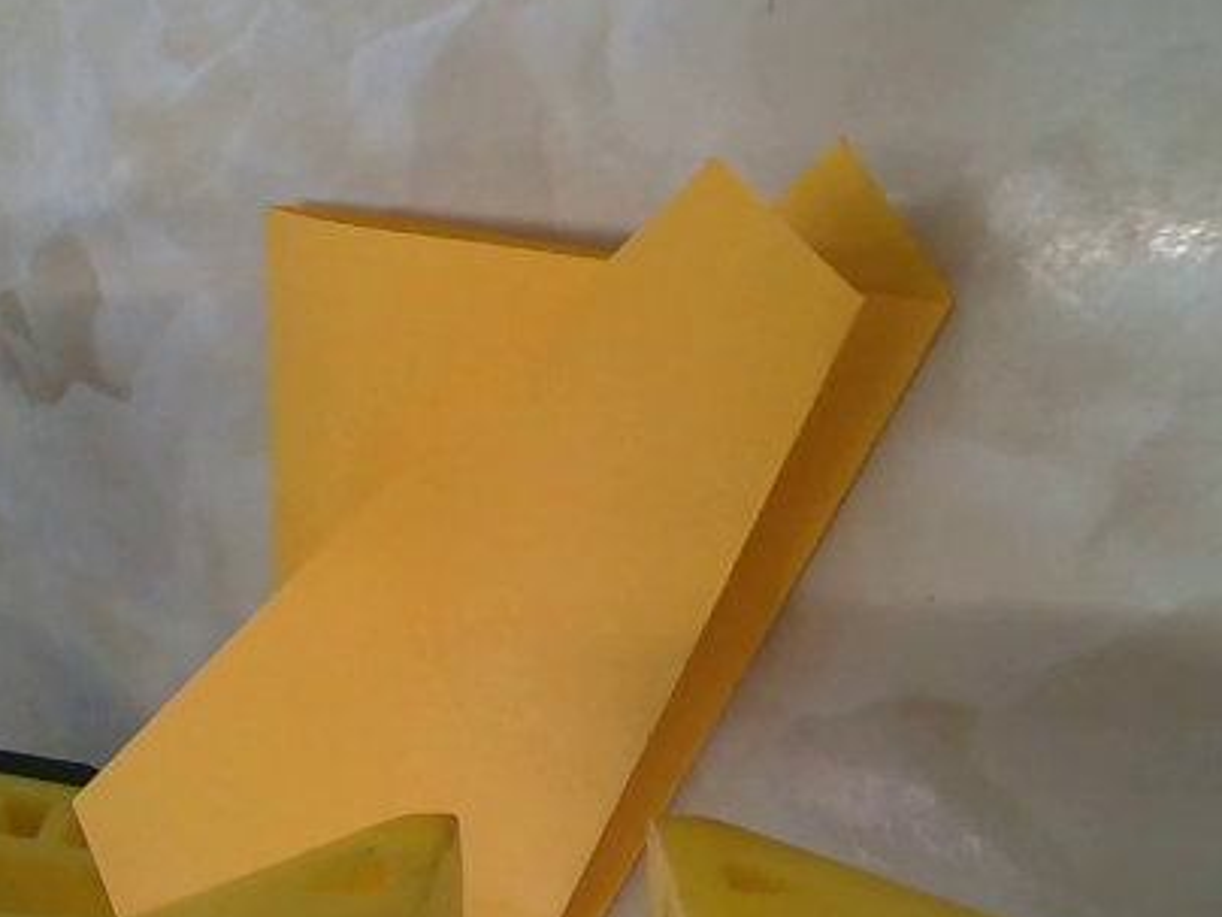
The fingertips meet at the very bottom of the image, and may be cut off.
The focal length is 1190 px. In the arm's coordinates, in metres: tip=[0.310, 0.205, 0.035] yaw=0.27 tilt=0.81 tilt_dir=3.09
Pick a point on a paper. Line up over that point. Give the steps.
Paper: at (570, 464)
Going straight down, the gripper lands at: (746, 760)
Offset right in the image ≈ -0.007 m
Offset up in the image ≈ 0.031 m
Image right, in the arm's axes = (cos(yaw), sin(yaw)) = (cos(0.27), sin(0.27)) = (0.964, 0.267)
Image up, in the arm's axes = (-sin(yaw), cos(yaw)) = (-0.267, 0.964)
Move = offset right × image right + offset up × image up = -0.007 × (0.964, 0.267) + 0.031 × (-0.267, 0.964) = (-0.015, 0.028) m
Goal = tip + move = (0.310, 0.205) + (-0.015, 0.028) = (0.295, 0.233) m
Length of the move = √((-0.015)² + 0.028²) = 0.032 m
Lined up already (within 0.02 m)? 0.032 ≥ 0.02, so no
